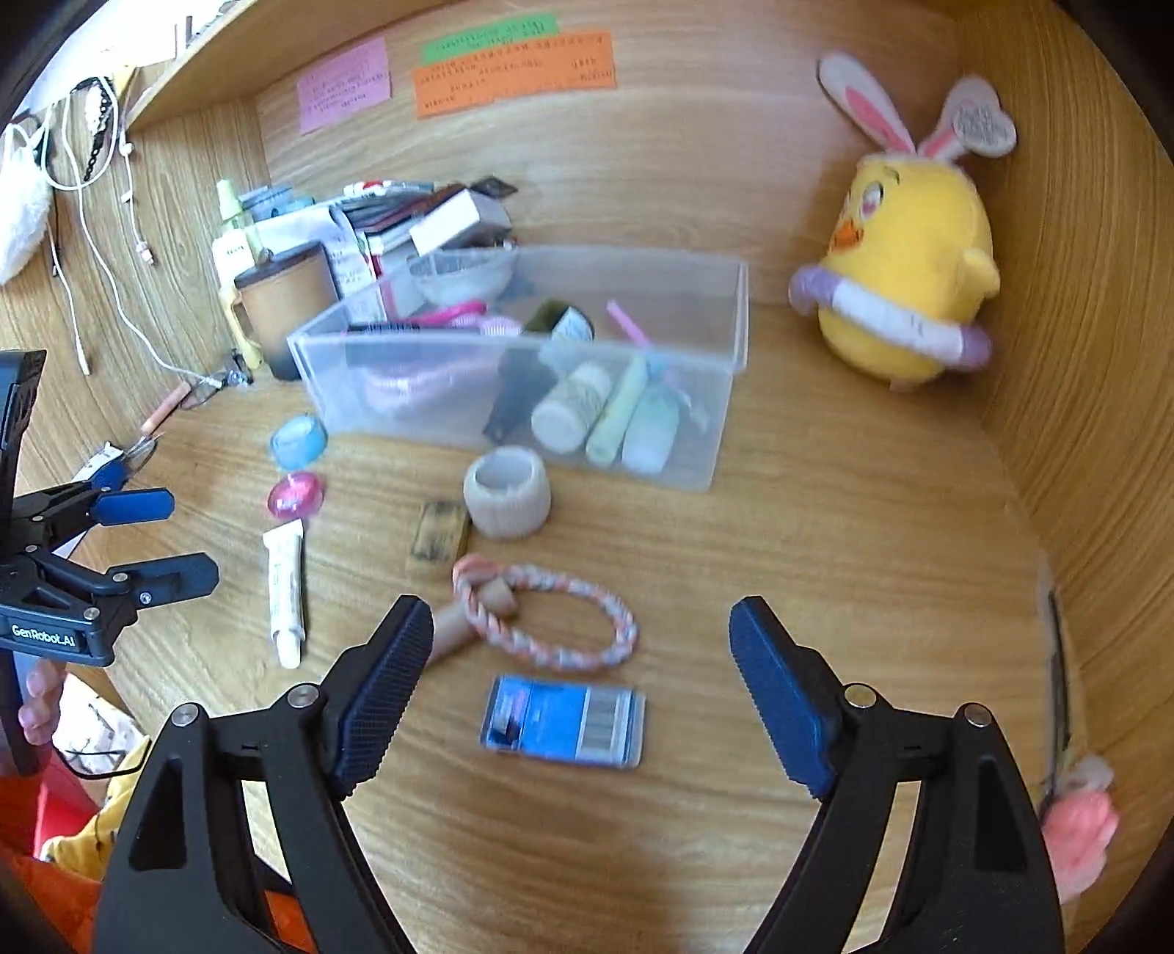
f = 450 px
> For a 1 cm opening, is the small white bottle at 560,422 narrow enough? True or false?
false
> Estimate the real-world distance between the small white bottle at 560,422 and the yellow bunny-eared plush at 910,236. Answer in centimeters.
24.6
> i need the depth for the yellow bunny-eared plush
Answer in centimeters.
19.0
> What distance is the small white bottle at 560,422 from the camera at, in centimeters?
21.6
